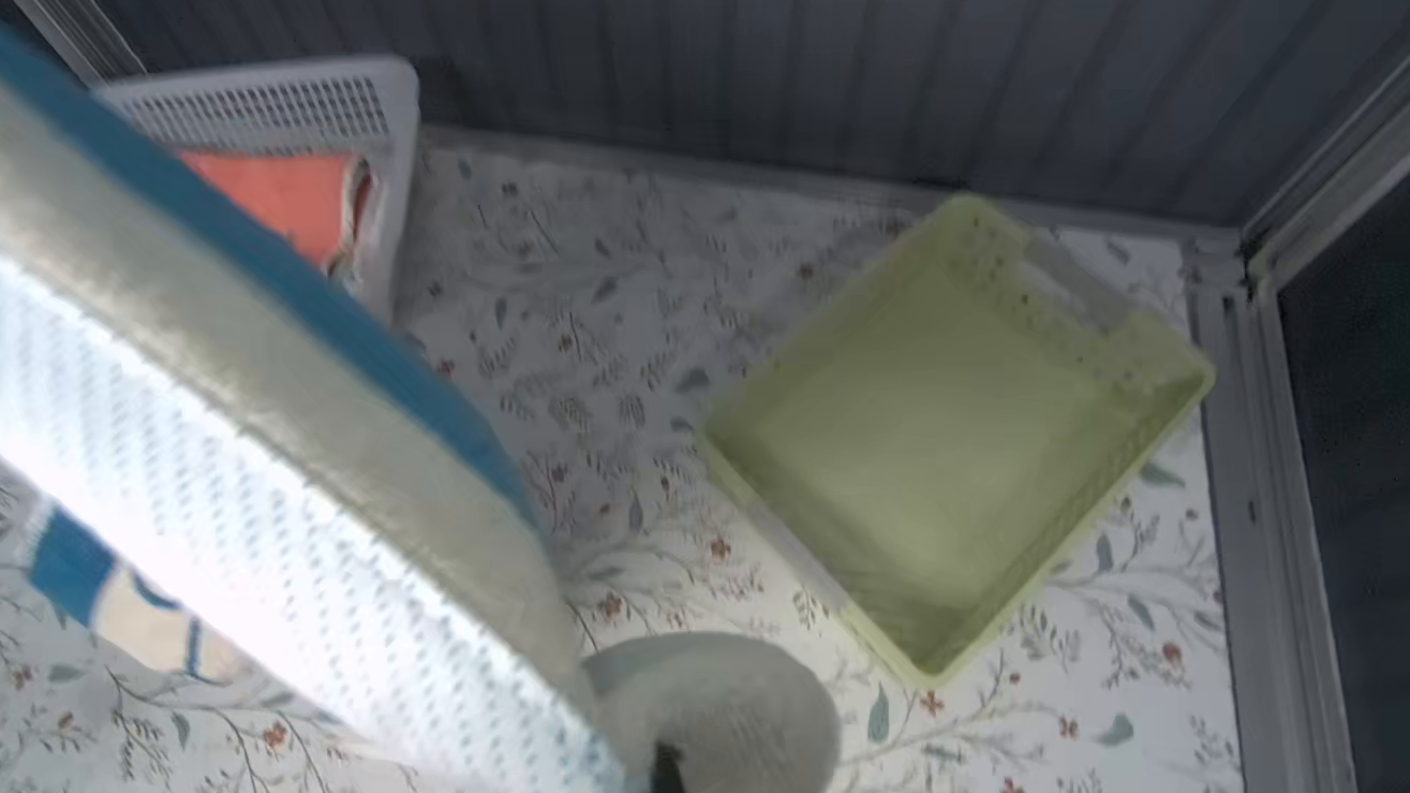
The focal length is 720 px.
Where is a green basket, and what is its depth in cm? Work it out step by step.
Position in the image: (936, 436)
Edge pixels: (802, 574), (1097, 279)
Apparent size = √((1097 - 802)² + (574 - 279)²) = 417 px
Physical size ≈ 29.4 cm
Depth = focal length × physical size / apparent size = 720 × 29.4 / 417 = 50.8 cm
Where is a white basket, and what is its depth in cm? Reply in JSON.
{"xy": [314, 105], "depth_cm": 69.6}
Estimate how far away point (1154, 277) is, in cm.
60.6
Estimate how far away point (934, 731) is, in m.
0.47
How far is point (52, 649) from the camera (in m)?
0.55
